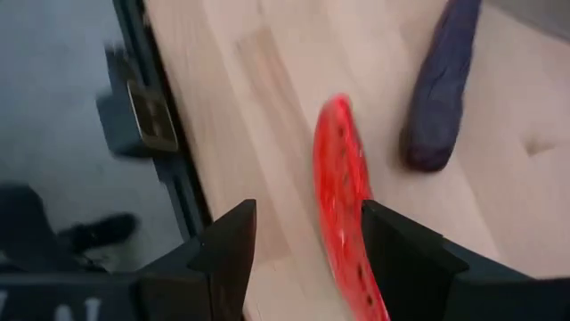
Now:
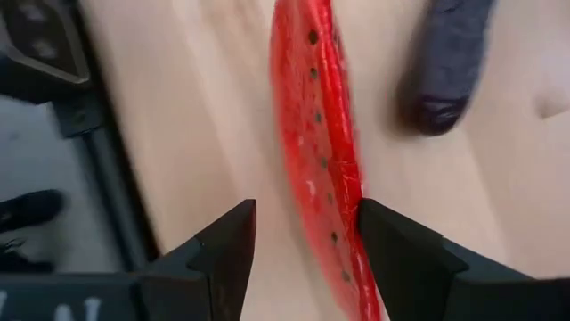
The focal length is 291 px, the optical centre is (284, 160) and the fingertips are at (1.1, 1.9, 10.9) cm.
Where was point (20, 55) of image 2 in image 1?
[146, 136]
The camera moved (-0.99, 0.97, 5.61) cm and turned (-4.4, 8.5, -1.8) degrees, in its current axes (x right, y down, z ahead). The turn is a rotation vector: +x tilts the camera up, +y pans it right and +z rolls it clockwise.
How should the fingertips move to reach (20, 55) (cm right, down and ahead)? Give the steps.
In image 1: (146, 136)
Lens distortion: small
With the camera's turn undone = (146, 136) rotated by (4.4, -8.5, 1.8) degrees = (88, 105)
Shift in x = 88 − 20 = 68 px
Pixels from centre = 88 − 284 = -196 px
Depth = (focal length × move right − pixels from centre × move ahead) ÷ shift = (291 × (-0.99) − (-196) × 5.61) ÷ 68 = (-288.09 − (-1099.56)) ÷ 68 = 811.47 ÷ 68 = 11.9 cm
Right of the camera = (x − centre x) × depth ÷ focal length = (20 − 284) × 11.9 ÷ 291 = -10.8 cm
Down from the camera = (y − centre y) × depth ÷ focal length = (55 − 160) × 11.9 ÷ 291 = -4.3 cm
Offset = (right, down, depth) − fingertips = (-10.8, -4.3, 11.9) − (1.1, 1.9, 10.9) = (-11.9, -6.2, 1.0) cm
Would the fingertips close on that exact spot? no
